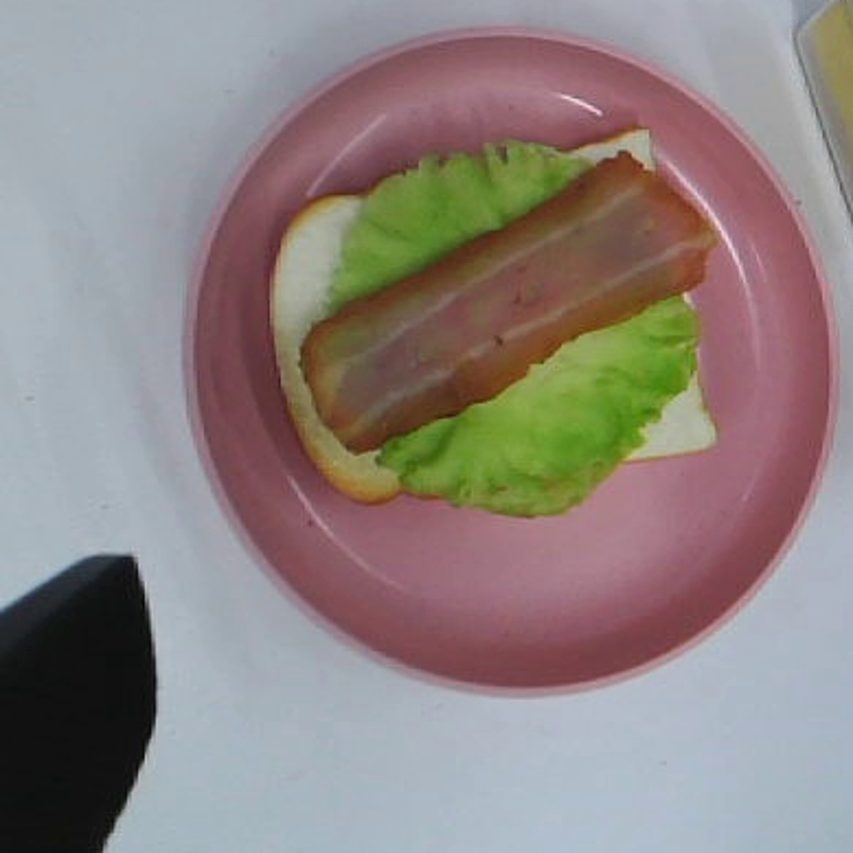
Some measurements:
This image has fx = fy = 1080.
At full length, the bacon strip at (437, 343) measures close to 13.2 centimetres.
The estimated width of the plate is 20.5 centimetres.
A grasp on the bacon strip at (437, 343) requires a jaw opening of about 4.2 centimetres.
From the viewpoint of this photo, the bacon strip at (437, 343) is 32.5 centimetres away.
